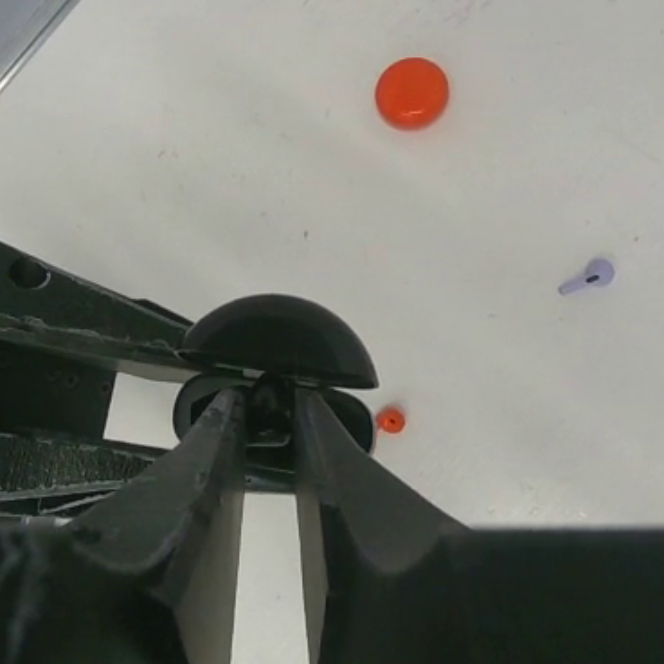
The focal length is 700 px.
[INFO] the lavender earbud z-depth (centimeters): 42.5
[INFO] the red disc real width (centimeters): 4.9
